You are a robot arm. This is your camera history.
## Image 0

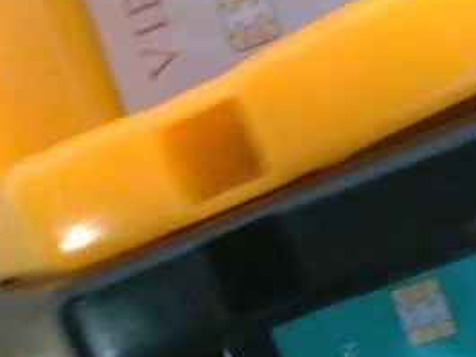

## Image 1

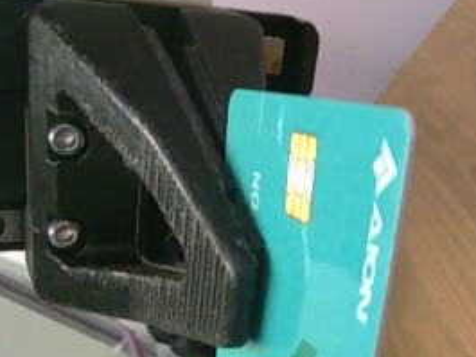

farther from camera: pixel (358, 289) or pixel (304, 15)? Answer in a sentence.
It would be pixel (304, 15).
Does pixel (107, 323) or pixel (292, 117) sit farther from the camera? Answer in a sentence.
Pixel (107, 323) sits farther back.
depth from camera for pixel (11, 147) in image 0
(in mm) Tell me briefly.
102 mm or so.
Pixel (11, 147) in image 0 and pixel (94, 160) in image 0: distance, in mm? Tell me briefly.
Approximately 49 mm.
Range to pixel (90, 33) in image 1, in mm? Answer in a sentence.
The camera is 138 mm from pixel (90, 33) in image 1.
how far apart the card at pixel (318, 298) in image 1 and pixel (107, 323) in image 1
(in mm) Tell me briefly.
Close to 846 mm.
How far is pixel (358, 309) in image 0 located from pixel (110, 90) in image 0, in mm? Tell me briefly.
Around 58 mm.
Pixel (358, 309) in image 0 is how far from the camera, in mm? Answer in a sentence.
Its depth is about 117 mm.
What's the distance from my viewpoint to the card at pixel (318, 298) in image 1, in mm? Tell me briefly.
Around 82 mm.
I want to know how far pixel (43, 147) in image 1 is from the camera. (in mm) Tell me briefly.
Looks like 145 mm.
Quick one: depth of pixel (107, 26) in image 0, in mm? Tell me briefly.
129 mm.
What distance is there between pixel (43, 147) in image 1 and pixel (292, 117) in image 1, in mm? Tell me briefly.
~72 mm
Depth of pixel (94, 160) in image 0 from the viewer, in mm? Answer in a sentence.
It's 58 mm away.
